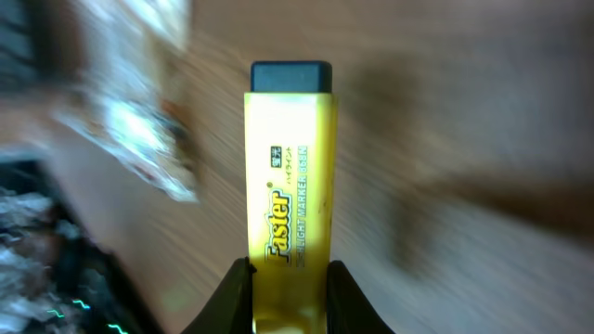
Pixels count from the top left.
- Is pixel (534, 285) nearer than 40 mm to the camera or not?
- no
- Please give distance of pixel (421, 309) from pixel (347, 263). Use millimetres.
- 37 mm
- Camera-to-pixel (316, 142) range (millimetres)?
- 76 mm
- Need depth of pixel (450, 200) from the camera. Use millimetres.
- 106 mm
